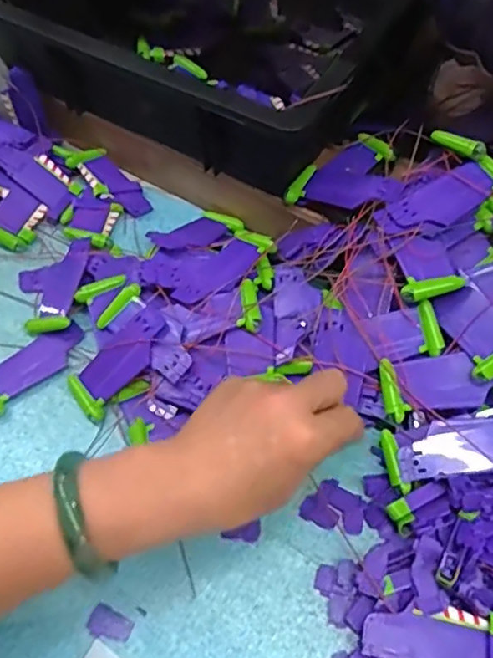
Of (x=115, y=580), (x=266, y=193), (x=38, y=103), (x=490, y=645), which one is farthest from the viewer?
(x=38, y=103)

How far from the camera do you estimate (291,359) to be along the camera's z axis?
16.96 inches

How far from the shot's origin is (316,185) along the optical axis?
1.547 ft

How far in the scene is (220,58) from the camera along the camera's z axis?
57.8cm

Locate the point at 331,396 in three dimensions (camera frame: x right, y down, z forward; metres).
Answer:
(0.051, 0.040, 0.355)

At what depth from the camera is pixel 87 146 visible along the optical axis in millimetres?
582

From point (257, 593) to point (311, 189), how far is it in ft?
0.968

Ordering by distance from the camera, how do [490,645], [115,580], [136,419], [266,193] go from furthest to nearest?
[266,193], [136,419], [115,580], [490,645]

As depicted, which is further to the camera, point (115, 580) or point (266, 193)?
point (266, 193)

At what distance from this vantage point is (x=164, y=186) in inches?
22.79

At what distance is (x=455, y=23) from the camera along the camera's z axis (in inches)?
19.12

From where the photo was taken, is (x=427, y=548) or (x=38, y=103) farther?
(x=38, y=103)

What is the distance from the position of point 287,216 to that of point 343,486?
217 millimetres

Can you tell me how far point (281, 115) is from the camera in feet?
1.329

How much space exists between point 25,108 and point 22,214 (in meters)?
0.111

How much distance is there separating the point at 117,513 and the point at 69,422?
0.456 feet

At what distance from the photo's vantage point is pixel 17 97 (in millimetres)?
565

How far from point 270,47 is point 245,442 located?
430 millimetres

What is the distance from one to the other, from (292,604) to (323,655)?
3.3cm

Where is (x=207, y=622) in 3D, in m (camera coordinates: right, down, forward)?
(-0.023, 0.181, 0.379)

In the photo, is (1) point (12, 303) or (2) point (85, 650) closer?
(2) point (85, 650)

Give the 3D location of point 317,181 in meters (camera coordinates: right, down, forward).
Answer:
(0.058, -0.121, 0.475)

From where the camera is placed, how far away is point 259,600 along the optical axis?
38.2 cm
